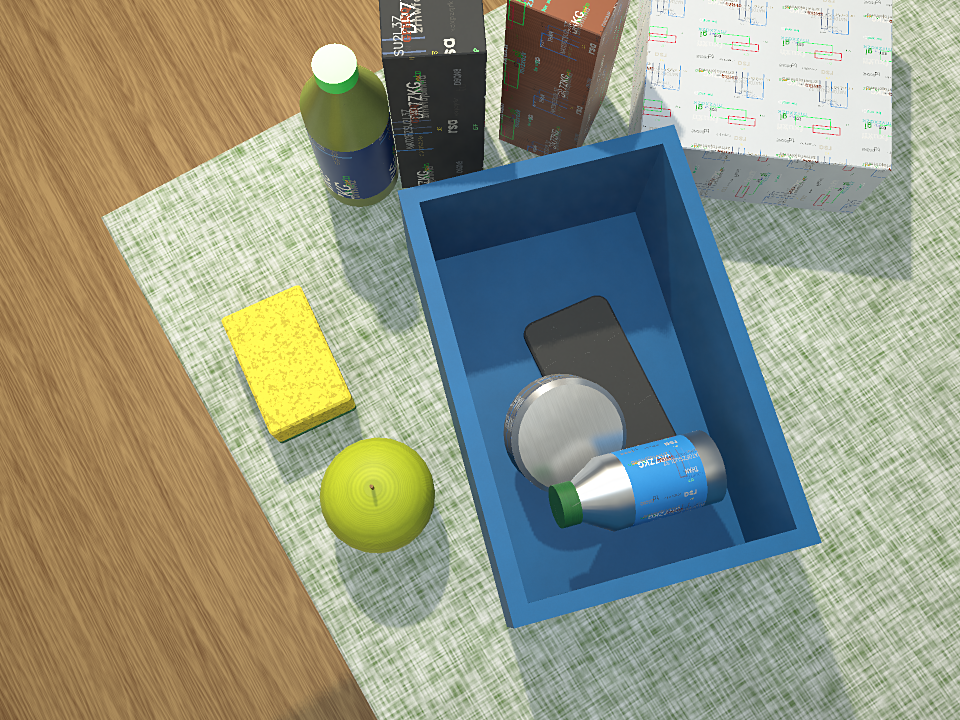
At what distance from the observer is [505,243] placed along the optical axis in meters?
0.775

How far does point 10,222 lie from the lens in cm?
155.7

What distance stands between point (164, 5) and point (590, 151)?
4.147 ft

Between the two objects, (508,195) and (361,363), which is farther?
(361,363)

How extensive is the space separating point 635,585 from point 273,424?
0.932 ft

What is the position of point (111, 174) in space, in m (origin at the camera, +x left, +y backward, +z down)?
(0.606, -1.580, -0.305)

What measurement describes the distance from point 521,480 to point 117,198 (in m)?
1.107

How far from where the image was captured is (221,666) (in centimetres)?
138.3

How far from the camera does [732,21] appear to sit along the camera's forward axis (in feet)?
2.439

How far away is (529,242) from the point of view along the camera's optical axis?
777mm

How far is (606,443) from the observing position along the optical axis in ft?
2.248

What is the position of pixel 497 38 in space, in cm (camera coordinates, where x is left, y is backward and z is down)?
(-1.5, -82.8, -27.7)

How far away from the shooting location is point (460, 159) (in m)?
0.748

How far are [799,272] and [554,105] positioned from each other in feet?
0.795

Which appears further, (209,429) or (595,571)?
(209,429)

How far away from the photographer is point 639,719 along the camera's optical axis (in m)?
0.686

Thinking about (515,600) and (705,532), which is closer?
(515,600)
